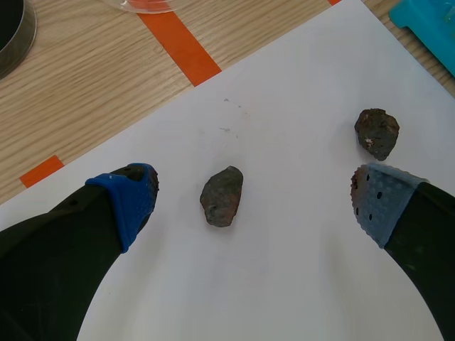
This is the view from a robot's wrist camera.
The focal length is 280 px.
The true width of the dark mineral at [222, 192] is 1.8 cm.
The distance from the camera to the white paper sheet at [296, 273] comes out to 14.1 cm.
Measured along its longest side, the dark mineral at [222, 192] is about 2.9 cm.
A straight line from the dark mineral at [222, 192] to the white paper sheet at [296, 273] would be 5.7 cm long.
